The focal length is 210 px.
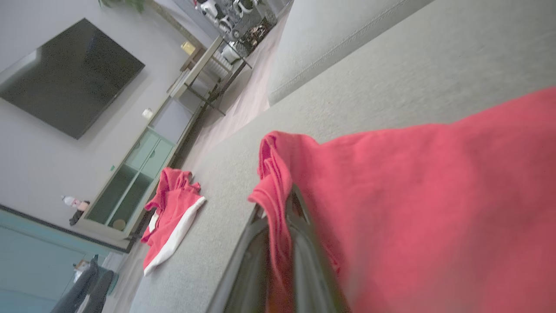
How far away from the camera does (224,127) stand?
1.946 metres

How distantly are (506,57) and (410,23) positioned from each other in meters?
0.145

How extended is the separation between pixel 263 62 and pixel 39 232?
8.145 ft

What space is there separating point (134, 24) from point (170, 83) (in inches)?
32.98

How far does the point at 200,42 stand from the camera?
2969mm

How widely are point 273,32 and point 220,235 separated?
10.009ft

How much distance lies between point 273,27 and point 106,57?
2011mm

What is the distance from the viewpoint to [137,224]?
6.028 ft

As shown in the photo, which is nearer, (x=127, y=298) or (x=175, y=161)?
(x=127, y=298)

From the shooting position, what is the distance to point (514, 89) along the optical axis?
12.3 cm

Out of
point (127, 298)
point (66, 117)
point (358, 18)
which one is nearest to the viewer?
point (358, 18)

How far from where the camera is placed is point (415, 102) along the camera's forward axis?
0.556 feet

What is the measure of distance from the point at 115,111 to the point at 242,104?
4.522 feet

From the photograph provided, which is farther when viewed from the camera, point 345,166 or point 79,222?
point 79,222

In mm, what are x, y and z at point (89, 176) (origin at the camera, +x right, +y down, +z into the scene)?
(-1680, 19, 1859)

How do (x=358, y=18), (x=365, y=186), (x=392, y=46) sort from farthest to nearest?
(x=358, y=18) → (x=392, y=46) → (x=365, y=186)

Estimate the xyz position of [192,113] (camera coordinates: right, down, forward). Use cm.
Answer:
(-100.6, -71.7, 251.4)

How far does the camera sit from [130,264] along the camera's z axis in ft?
5.795

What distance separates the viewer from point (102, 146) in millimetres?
2001

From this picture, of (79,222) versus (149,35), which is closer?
(79,222)

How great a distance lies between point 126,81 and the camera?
7.548ft

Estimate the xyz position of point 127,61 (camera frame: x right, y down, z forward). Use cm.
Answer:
(-170.9, -127.7, 237.9)

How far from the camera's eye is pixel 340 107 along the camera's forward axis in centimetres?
23.9
